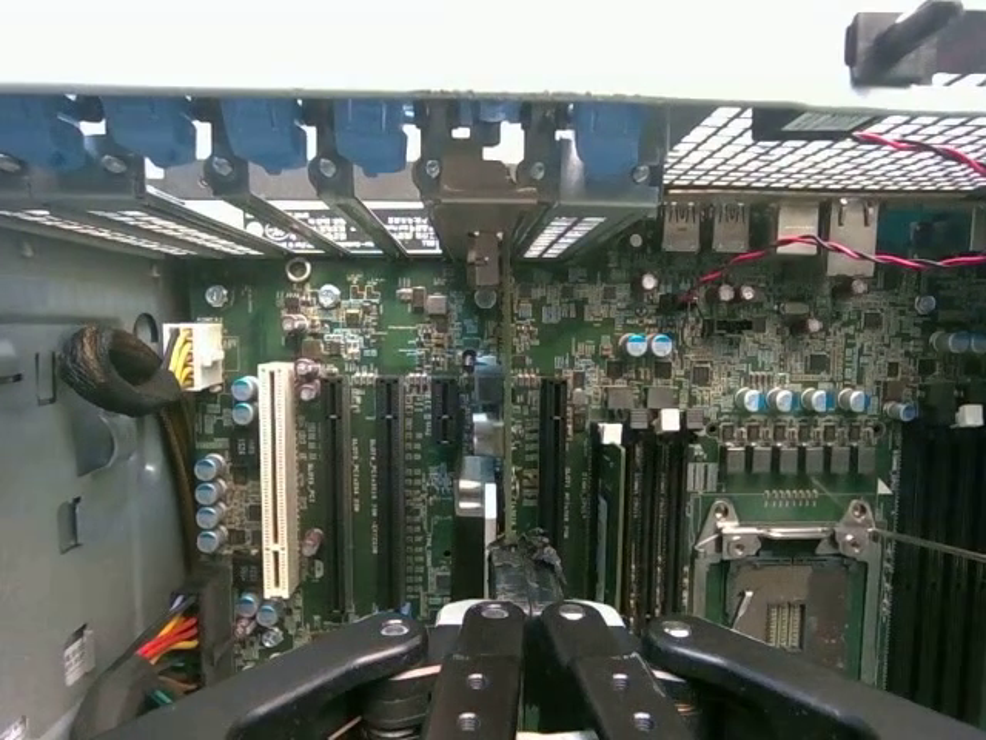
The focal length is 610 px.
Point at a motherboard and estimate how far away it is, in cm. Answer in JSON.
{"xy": [689, 435], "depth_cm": 22.3}
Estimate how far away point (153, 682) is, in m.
0.187
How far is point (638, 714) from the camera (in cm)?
7.7
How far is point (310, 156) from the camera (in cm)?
11.6
